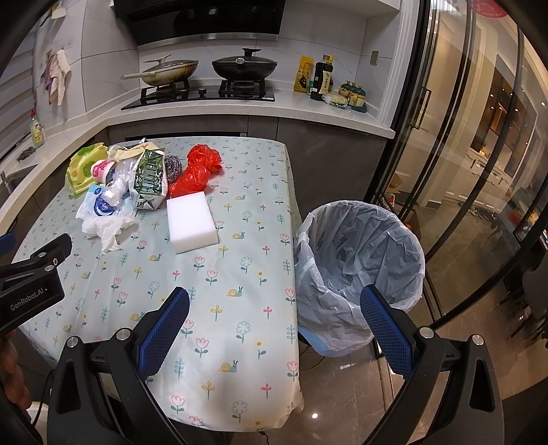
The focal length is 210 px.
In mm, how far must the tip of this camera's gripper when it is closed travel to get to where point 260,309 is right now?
140

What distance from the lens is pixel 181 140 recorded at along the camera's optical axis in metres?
0.59

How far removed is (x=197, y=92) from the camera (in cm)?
86.8

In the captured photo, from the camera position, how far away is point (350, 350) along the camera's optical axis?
0.31 meters

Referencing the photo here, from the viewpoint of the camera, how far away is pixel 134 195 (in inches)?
12.17

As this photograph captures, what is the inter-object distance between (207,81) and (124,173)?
1113 mm

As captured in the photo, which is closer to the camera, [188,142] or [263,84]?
[188,142]

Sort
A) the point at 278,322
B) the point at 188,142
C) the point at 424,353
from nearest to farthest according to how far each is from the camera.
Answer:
1. the point at 424,353
2. the point at 278,322
3. the point at 188,142

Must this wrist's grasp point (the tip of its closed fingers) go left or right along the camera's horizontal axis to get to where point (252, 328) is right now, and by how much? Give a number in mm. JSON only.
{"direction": "left", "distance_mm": 28}

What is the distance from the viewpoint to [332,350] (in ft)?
1.03

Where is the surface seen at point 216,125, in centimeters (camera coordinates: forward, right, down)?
(76.9, -24.2, -42.9)

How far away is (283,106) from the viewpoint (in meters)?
0.74

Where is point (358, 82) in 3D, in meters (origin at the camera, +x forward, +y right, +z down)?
(1.033, 0.524, -0.939)

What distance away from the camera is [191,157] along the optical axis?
399 millimetres

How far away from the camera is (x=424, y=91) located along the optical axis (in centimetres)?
60.3

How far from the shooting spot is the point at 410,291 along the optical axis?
30.4 cm

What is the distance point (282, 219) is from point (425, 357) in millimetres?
330

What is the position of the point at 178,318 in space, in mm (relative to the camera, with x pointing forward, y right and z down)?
(93, -49, 45)

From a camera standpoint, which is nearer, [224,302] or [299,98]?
[224,302]

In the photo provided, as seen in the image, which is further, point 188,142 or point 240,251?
point 188,142

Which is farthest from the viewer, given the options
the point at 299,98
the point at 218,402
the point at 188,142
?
the point at 299,98

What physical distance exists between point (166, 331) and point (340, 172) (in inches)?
39.70

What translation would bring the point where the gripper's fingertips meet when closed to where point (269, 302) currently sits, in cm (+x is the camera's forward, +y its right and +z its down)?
(13.2, -0.9, 5.7)

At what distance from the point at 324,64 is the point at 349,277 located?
0.99m

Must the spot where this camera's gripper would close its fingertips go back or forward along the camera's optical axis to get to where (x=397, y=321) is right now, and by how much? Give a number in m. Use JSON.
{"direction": "back", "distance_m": 0.057}

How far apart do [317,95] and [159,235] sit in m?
1.03

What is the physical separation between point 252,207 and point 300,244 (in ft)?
0.38
